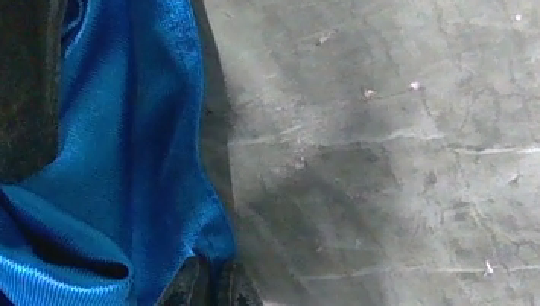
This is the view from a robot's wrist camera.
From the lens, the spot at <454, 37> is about 12.1 cm away.
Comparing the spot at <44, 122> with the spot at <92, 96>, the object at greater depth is the spot at <92, 96>.
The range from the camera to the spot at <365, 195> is 13.5 cm.
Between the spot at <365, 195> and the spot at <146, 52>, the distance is 5.4 cm.
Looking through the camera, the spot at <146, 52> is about 13.8 cm away.
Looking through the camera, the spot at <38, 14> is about 10.5 cm away.
